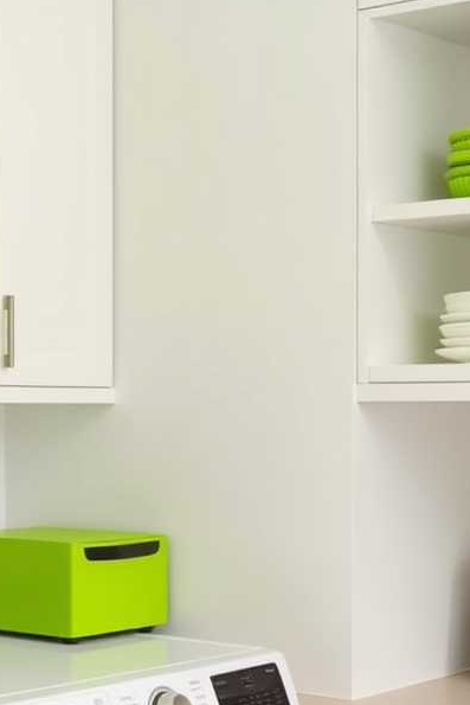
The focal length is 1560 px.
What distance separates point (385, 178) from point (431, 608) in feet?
2.62

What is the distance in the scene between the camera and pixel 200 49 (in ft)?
9.71

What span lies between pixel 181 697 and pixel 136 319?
2.89 ft

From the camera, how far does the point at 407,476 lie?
2.86 metres

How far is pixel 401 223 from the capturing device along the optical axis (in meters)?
2.78

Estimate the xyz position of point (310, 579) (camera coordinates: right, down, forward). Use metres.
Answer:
(0.13, 0.40, 2.76)

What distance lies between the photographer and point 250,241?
113 inches

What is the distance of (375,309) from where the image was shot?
2754 millimetres

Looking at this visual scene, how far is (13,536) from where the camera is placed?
293cm

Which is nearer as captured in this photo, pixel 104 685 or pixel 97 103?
pixel 104 685

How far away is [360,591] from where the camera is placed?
8.94ft

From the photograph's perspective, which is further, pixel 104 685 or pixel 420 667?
pixel 420 667

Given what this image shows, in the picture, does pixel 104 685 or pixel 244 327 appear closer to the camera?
pixel 104 685

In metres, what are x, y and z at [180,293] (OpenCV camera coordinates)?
(-0.10, -0.11, 2.97)

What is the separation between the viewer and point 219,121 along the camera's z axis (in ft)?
9.61

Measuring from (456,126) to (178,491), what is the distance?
859 millimetres

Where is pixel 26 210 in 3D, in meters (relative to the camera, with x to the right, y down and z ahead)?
(-0.38, -0.26, 2.88)

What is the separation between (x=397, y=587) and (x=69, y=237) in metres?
0.89

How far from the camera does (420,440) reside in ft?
9.54

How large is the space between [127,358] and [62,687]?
35.1 inches

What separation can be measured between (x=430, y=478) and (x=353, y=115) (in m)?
0.68
